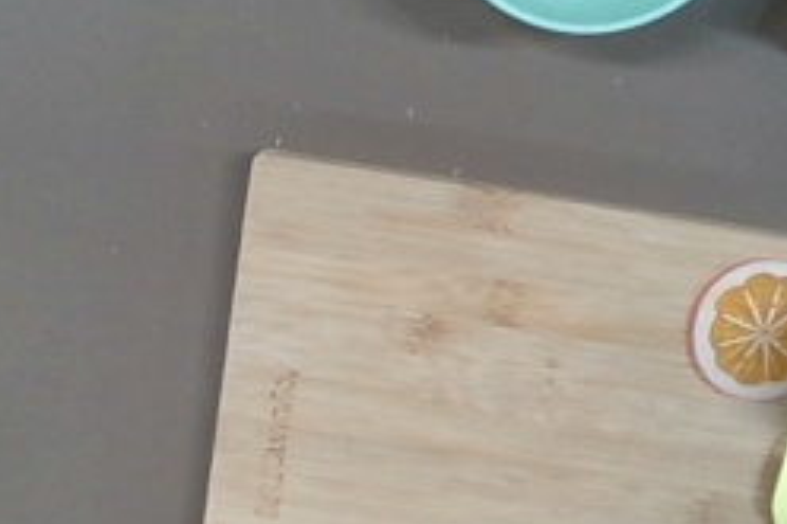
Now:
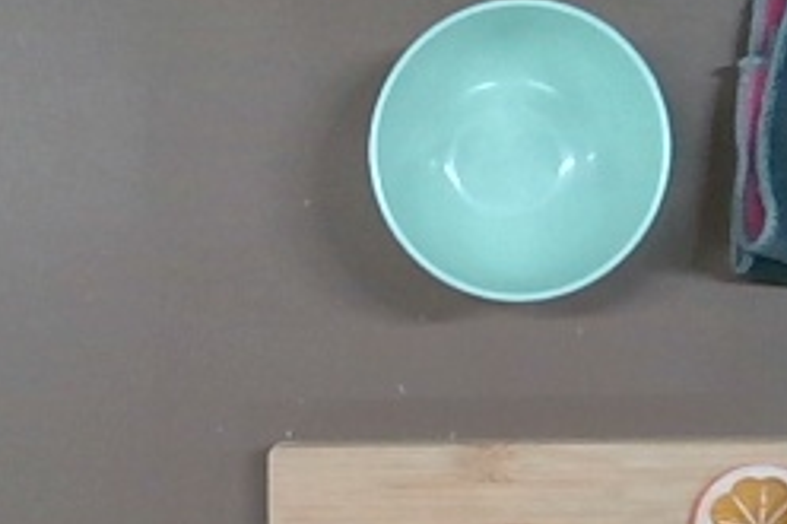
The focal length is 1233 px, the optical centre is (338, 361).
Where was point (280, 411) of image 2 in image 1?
[273, 114]
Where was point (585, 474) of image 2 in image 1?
[591, 240]
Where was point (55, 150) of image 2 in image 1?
out of view
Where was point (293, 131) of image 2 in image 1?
out of view
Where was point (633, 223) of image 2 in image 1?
out of view
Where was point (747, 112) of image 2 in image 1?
out of view
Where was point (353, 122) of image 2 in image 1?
out of view
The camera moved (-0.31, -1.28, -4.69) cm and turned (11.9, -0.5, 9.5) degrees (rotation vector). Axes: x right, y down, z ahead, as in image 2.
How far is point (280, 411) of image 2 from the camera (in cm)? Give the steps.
Same point in image 1: (273, 114)
Lens distortion: small
Without the rotation = (273, 114) rotated by (-11.9, 0.5, -9.5) degrees = (267, 385)
Parallax in y = 385 - 411 = -26 px
Pixels from centre = 385 - 361 = 24 px
Depth = (focal length · move down - pixels from centre · move ahead) / parallax = (1233 · (-1.28) - 24 · (-4.69)) / (-26) = (-1578.24 - (-112.56)) / (-26) = -1465.68 / (-26) = 56.4 cm
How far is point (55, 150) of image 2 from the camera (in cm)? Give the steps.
Same point in image 1: out of view, so can't triangulate
Depth ≈ 55.2 cm
